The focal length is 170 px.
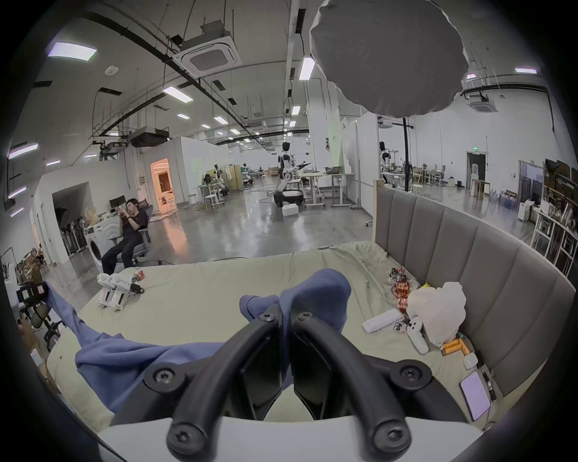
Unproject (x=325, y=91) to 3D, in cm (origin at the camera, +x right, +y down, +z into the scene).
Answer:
(123.4, -481.1, 450.4)

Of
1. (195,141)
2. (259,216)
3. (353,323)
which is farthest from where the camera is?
(195,141)

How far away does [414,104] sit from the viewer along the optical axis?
1.952ft

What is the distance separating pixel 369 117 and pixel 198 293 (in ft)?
9.733

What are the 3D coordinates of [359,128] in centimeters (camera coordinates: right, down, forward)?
(126.9, -186.4, 256.4)

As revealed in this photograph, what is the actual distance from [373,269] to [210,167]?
284.21 inches

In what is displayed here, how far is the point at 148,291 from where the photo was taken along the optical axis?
28.83 inches

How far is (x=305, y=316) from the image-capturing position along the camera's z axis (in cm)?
8.1

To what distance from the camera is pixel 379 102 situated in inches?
27.58

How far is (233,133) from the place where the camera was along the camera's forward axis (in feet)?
20.683

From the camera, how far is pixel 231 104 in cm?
552.2

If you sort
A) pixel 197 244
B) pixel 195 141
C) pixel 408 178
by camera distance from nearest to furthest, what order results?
pixel 408 178
pixel 197 244
pixel 195 141

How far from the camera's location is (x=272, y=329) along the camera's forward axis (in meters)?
0.074

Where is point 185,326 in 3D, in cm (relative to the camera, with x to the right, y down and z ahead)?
(-41.3, 38.1, 53.4)

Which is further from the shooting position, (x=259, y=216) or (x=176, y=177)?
(x=176, y=177)

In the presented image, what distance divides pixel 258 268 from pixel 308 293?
2.753 feet

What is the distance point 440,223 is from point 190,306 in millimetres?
1075

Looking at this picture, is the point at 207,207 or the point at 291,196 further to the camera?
the point at 207,207

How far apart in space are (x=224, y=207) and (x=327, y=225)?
11.680 ft

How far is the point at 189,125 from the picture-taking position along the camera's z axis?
5562 mm

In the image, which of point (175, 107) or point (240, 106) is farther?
point (240, 106)

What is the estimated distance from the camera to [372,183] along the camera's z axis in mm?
2520

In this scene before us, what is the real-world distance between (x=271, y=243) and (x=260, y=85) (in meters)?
6.090
